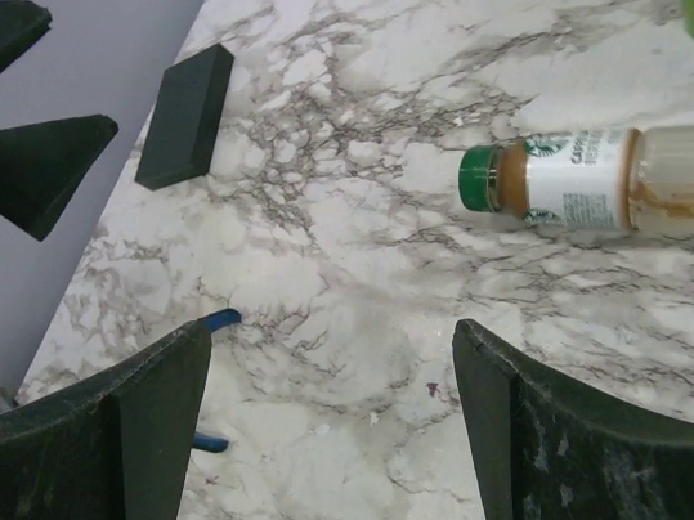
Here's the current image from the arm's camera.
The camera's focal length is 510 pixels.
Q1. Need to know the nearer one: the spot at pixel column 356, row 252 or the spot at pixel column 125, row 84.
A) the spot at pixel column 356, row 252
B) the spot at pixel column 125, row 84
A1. A) the spot at pixel column 356, row 252

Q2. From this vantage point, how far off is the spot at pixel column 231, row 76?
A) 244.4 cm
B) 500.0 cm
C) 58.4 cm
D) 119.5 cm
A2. C) 58.4 cm

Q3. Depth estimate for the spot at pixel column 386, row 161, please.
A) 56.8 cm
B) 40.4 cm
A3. B) 40.4 cm

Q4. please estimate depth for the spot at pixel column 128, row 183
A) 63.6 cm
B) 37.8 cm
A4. A) 63.6 cm

